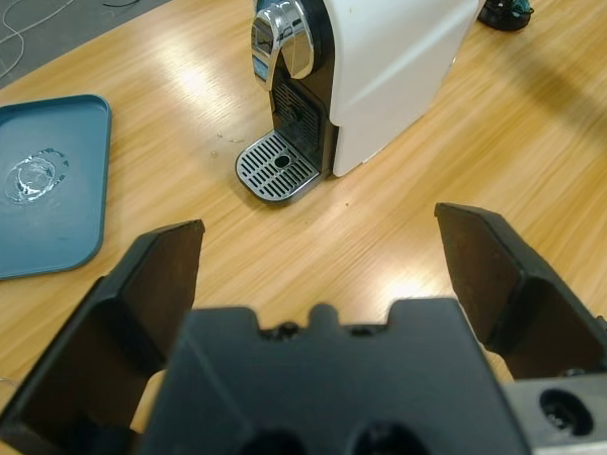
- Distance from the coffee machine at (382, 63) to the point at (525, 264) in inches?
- Approximately 8.9 inches
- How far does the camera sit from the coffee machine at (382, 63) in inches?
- Approximately 9.8 inches
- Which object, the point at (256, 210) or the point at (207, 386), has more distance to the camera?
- The point at (256, 210)
